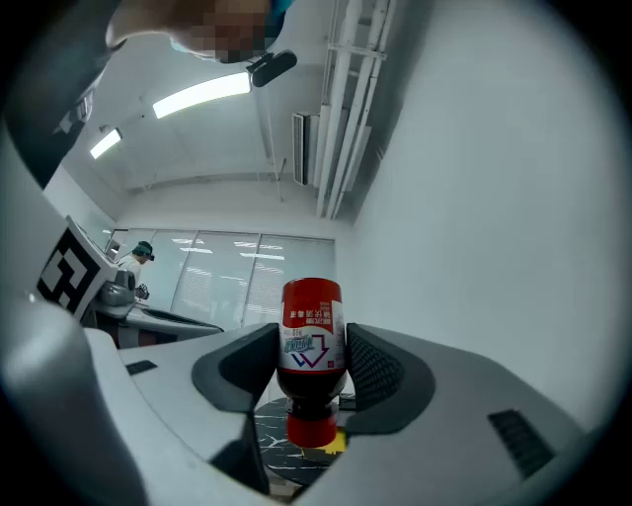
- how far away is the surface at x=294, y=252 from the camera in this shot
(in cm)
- 199.0 centimetres
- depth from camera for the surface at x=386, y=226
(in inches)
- 47.6 inches
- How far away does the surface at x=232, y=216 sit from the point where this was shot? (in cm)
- 216.1 centimetres
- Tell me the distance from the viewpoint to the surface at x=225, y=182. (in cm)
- 252.6 centimetres
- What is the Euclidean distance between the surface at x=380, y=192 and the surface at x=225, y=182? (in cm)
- 280.2 centimetres
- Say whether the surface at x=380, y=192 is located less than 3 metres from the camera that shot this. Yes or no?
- Yes
